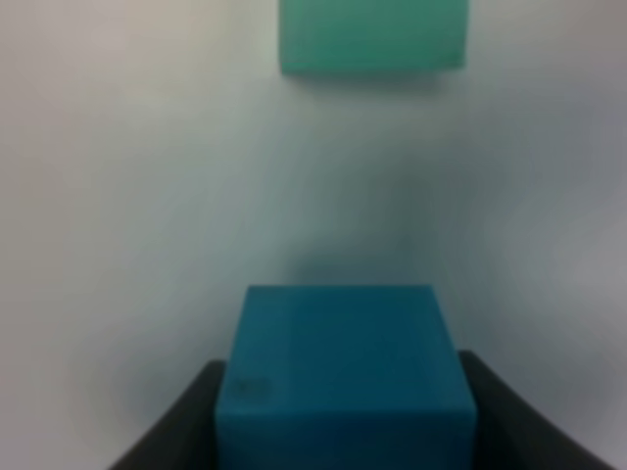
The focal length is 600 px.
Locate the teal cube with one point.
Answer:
(372, 33)

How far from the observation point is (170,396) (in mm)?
187

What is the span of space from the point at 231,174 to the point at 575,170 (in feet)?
0.342

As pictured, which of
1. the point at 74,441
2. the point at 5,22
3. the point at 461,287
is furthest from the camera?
the point at 461,287

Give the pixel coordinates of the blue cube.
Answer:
(343, 372)

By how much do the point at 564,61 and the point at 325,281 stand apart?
3.75 inches

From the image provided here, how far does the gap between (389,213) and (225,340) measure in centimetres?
6.3

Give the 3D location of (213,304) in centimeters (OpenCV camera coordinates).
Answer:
(-3.1, 2.1, 18.1)

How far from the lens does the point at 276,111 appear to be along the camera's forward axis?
16.9cm

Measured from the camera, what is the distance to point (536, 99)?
0.177 m

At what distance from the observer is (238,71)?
0.544ft

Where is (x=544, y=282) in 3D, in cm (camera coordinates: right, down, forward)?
(7.3, 1.5, 19.1)

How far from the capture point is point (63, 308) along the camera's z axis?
177 millimetres

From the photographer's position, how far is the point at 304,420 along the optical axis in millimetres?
106

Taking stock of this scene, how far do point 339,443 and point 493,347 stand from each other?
0.337 feet

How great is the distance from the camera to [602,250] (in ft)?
0.627

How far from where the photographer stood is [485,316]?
19.2 centimetres

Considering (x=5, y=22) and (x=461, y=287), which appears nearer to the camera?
(x=5, y=22)

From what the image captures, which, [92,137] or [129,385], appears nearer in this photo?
[129,385]
